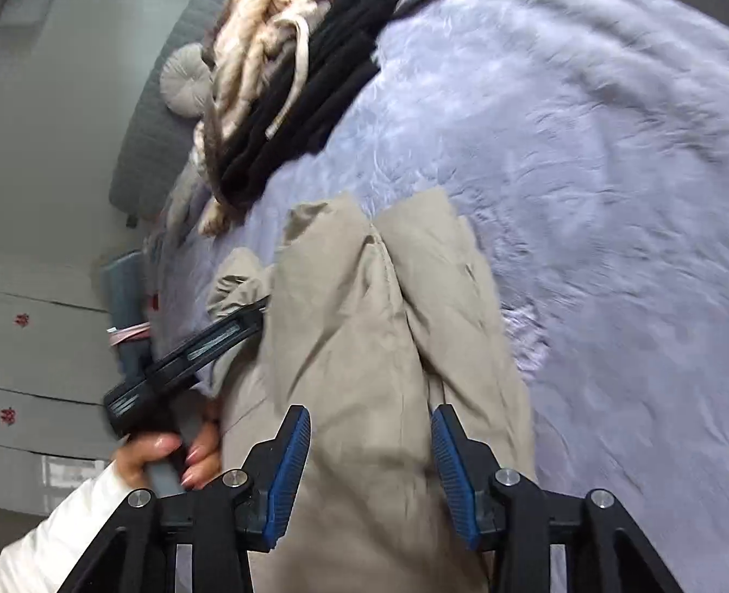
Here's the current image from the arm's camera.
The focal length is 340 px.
How far from the camera would you say the surface at (466, 387) is? -> I'd estimate 140 millimetres.
I need to know if the surface at (563, 108) is closer than 100 millimetres to the camera. -> No.
What's the z-distance of the surface at (175, 103) from the camera? -> 1205 millimetres, roughly.
Could you figure out which of the surface at (523, 229) and the surface at (192, 107) is farther away? -> I'd go with the surface at (192, 107).
For this image, determine the depth of the surface at (634, 481). -> The camera is 109 millimetres from the surface at (634, 481).
Estimate the distance from the camera to the surface at (224, 535). -> Its depth is about 53 millimetres.
how far away is the surface at (224, 535) from the surface at (523, 229) -> Roughly 223 millimetres in a straight line.
The surface at (192, 107) is how far from the surface at (563, 108)? -> Roughly 1631 millimetres.
